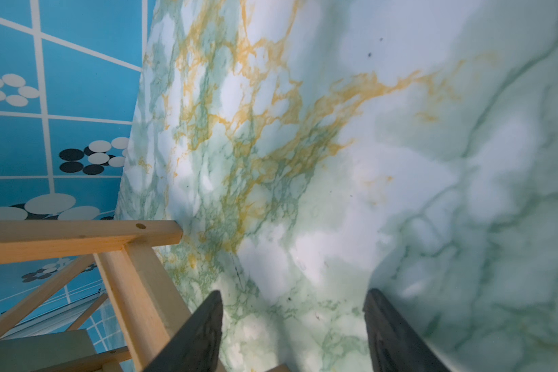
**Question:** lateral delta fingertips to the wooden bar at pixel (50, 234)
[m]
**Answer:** Around 0.151m to the left.

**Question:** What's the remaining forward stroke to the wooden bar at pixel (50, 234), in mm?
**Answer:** Approximately 47mm.

